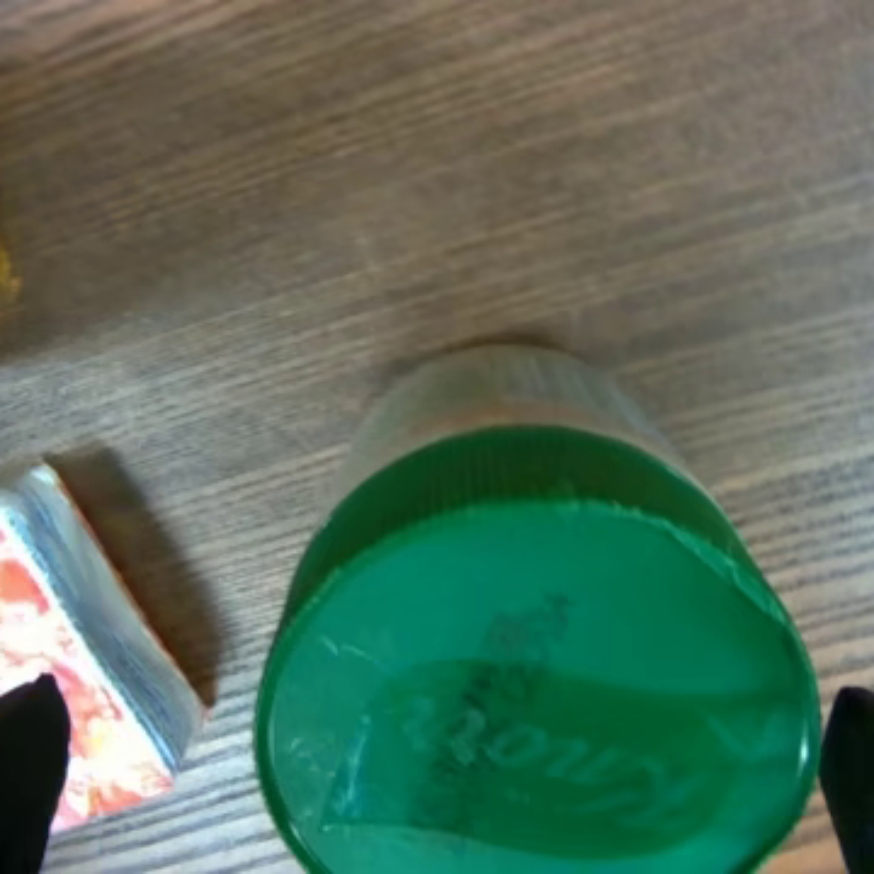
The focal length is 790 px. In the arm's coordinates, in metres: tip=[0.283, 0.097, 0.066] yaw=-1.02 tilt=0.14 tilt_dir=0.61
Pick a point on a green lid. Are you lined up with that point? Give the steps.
Green lid: at (540, 693)
Going straight down, the gripper lands at: (441, 724)
Error right in the image ~ 0.011 m
Error up in the image ~ 0.010 m
Image right, in the arm's axes = (cos(yaw), sin(yaw)) = (cos(-1.02), sin(-1.02)) = (0.523, -0.852)
Image up, in the arm's axes = (-sin(yaw), cos(yaw)) = (0.852, 0.523)
Move = error right * image right + error up * image up = 0.011 * (0.523, -0.852) + 0.010 * (0.852, 0.523) = (0.014, -0.004) m
Goal = tip + move = (0.283, 0.097) + (0.014, -0.004) = (0.297, 0.093) m
Distance to move = sqrt(0.014**2 + (-0.004)**2) = 0.015 m
Lined up (within 0.02 m)? 0.015 < 0.02, so yes
